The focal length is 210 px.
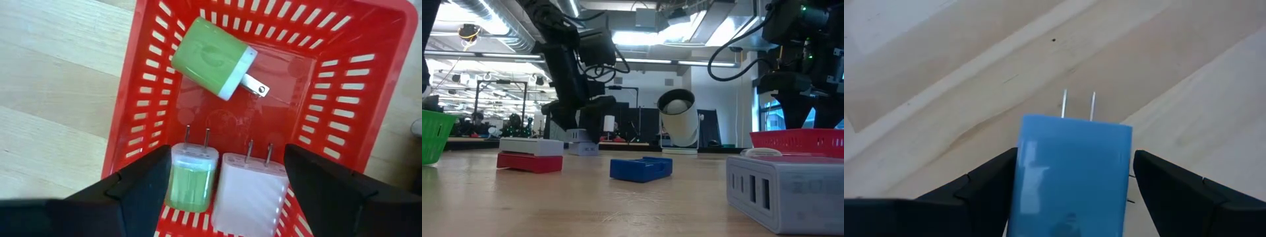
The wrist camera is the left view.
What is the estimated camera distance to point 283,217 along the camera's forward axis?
0.135m

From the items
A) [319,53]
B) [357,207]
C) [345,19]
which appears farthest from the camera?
[319,53]

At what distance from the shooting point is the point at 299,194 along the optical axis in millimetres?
92

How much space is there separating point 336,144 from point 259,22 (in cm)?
7.7

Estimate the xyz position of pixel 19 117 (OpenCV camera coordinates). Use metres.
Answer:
(-0.144, -0.001, 0.161)

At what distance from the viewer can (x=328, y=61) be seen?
0.130m

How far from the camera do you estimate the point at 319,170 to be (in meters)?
0.078

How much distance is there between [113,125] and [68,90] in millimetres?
89

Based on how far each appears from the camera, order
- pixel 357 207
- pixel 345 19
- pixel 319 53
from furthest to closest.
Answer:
pixel 319 53 → pixel 345 19 → pixel 357 207

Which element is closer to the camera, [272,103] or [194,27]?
[194,27]

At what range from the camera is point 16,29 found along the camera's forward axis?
15.3cm

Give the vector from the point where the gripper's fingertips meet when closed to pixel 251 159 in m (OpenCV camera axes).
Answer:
(0.017, 0.009, 0.035)

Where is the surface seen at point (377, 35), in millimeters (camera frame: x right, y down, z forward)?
(74, -36, 94)

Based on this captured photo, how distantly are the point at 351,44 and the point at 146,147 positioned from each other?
0.408 feet

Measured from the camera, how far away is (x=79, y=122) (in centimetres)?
15.8

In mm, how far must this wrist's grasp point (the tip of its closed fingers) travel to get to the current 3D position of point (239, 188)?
25

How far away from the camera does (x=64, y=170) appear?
0.536ft

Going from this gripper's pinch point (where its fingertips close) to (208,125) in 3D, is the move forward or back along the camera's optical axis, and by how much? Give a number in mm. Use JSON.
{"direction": "forward", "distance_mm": 42}

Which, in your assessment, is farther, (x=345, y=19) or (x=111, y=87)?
(x=111, y=87)

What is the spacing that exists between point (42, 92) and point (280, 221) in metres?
0.191

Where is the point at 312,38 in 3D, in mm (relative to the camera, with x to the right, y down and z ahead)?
(59, -46, 125)

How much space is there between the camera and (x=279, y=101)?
0.480 ft

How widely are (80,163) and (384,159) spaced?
0.721 ft

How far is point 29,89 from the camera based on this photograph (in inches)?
6.21

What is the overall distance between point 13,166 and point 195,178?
15.2 centimetres

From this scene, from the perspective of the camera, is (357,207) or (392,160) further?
(392,160)

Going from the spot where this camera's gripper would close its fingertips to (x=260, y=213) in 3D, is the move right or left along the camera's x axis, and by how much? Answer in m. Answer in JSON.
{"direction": "right", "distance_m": 0.018}
